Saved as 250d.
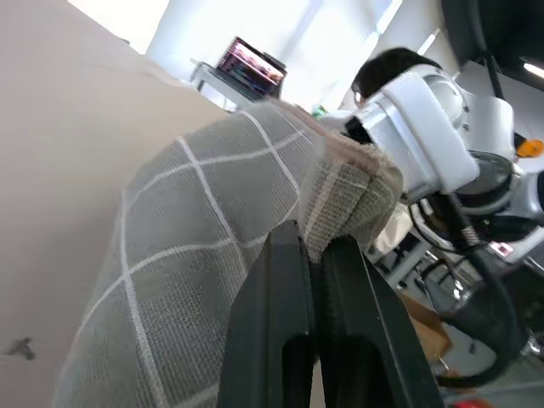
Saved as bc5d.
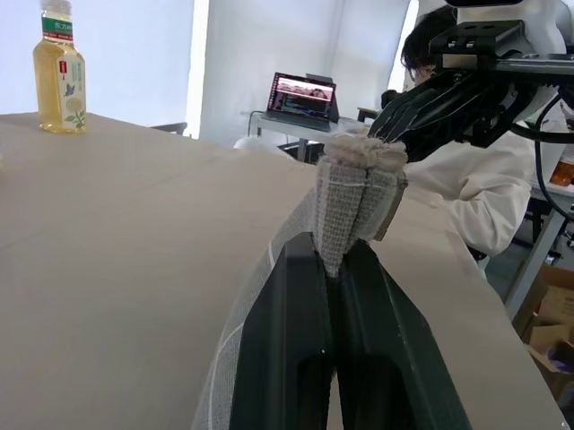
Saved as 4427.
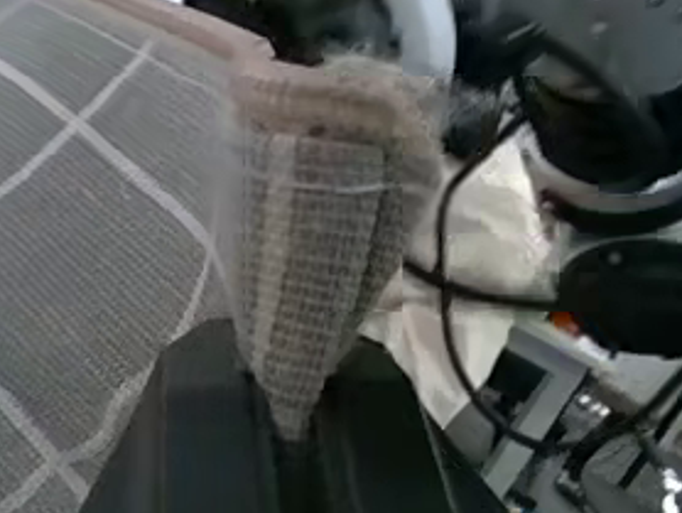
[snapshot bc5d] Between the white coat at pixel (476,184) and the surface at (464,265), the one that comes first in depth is the surface at (464,265).
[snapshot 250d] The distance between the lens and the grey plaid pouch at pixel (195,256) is 11.7 cm.
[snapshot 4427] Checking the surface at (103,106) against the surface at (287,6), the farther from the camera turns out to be the surface at (287,6).
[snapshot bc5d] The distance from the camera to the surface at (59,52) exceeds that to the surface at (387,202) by 45.0 cm.
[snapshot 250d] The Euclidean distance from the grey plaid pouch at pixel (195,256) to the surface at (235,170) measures 4.9 cm.
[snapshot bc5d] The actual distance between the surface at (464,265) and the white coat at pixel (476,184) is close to 54.8 cm.
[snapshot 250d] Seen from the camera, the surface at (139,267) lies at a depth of 11.4 cm.
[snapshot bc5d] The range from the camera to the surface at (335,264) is 7.6 cm.
